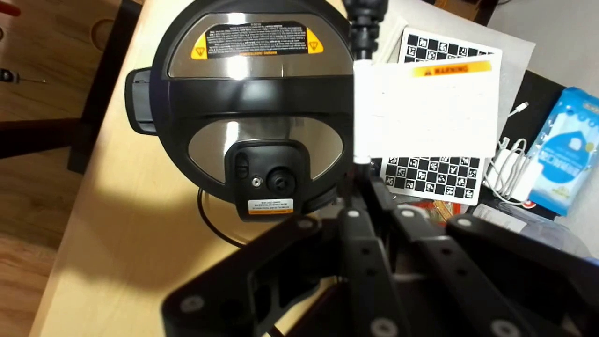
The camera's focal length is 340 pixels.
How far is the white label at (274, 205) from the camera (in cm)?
39.3
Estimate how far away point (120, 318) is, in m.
0.686
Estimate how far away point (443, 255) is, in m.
0.098
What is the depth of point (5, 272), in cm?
144.9
